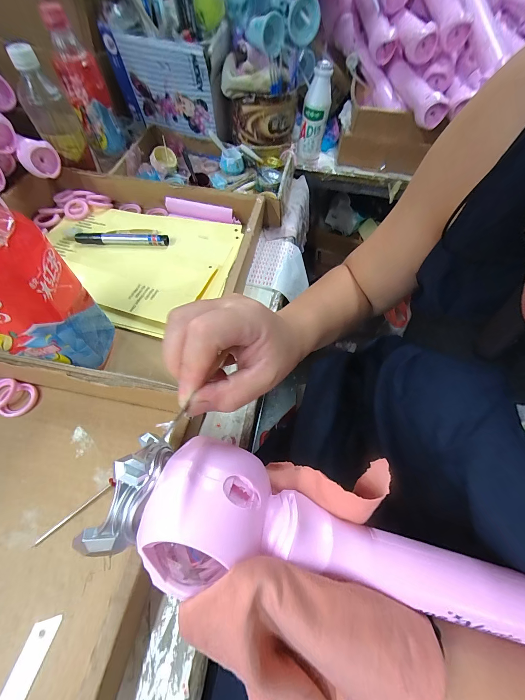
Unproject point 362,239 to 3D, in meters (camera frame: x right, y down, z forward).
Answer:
(0.317, -0.349, 0.890)

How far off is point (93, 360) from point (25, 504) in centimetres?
14.4

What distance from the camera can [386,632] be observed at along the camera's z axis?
152 mm

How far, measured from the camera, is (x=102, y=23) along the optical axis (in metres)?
0.426

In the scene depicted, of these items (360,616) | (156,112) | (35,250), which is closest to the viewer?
(360,616)

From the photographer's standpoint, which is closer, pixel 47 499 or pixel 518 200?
pixel 518 200

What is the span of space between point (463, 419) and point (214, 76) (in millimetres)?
638

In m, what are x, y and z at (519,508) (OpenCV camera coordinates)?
(0.171, 0.106, 0.187)

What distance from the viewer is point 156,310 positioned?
0.360 meters

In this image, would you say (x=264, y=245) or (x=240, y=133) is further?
(x=240, y=133)

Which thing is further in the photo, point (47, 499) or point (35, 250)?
point (47, 499)

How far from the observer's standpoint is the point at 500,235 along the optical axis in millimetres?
164

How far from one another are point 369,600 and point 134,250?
18.86 inches

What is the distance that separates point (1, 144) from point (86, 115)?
0.129 metres

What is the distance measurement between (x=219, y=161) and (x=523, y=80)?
547 millimetres

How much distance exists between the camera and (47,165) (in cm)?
40.7

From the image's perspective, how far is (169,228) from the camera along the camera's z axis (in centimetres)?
45.0

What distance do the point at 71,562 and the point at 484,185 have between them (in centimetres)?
40.8

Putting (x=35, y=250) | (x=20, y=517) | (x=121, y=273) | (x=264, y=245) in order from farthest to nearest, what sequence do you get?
(x=264, y=245) > (x=121, y=273) > (x=20, y=517) > (x=35, y=250)

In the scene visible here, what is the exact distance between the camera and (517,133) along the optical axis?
0.153 meters

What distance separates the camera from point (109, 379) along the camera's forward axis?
0.271m

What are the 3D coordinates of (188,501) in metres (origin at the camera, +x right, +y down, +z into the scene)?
(-0.038, 0.079, 0.146)

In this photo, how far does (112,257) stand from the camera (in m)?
0.418
